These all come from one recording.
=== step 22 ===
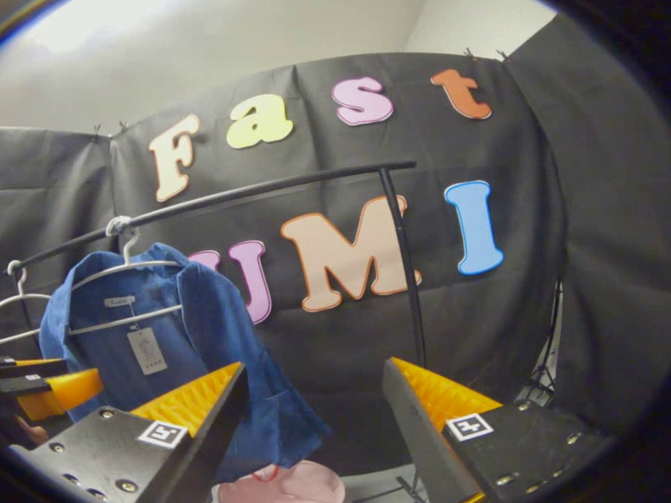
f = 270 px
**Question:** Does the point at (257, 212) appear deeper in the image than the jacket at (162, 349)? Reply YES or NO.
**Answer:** YES

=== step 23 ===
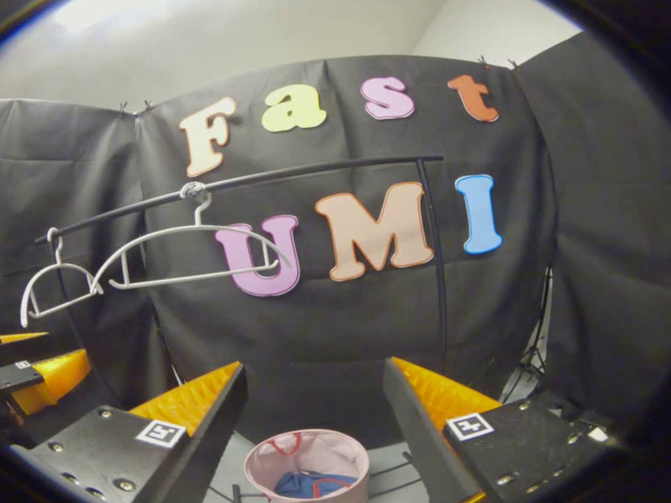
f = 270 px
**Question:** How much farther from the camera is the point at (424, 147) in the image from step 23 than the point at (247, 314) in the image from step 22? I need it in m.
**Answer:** 0.38 m

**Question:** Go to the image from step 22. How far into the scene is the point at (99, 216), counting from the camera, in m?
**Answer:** 0.70 m

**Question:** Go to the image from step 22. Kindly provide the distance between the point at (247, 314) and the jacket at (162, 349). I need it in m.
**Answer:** 0.19 m

